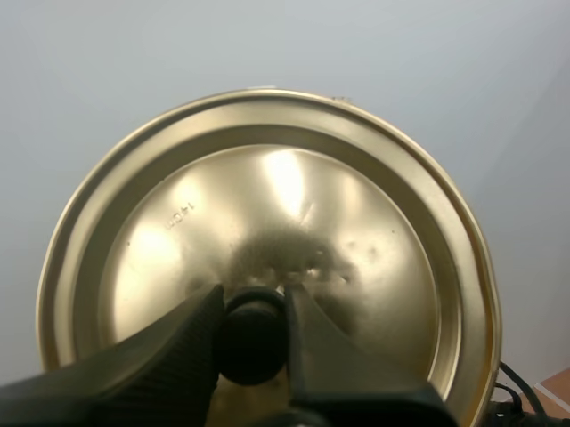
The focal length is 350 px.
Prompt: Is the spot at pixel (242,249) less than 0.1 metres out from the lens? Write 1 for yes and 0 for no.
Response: 0

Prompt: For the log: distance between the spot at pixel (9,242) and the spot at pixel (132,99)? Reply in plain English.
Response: Looks like 0.202 metres.

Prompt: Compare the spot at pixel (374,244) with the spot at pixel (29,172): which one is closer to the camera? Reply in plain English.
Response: I'd say the spot at pixel (374,244).

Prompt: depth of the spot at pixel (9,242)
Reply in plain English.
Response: Looks like 0.365 metres.

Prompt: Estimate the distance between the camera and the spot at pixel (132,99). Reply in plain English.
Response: Maybe 0.364 metres.

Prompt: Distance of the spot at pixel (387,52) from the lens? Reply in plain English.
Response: Somewhere near 0.414 metres.

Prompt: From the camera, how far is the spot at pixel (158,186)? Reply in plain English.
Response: Approximately 0.141 metres.

